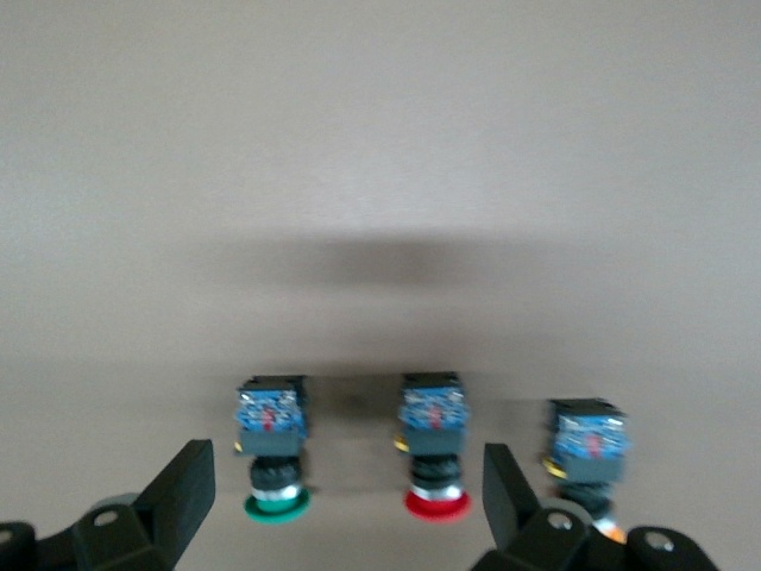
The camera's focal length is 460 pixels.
Operator: Quick one: fingertip distance to the green button near (x=275, y=450)?
Robot: 4.4 inches
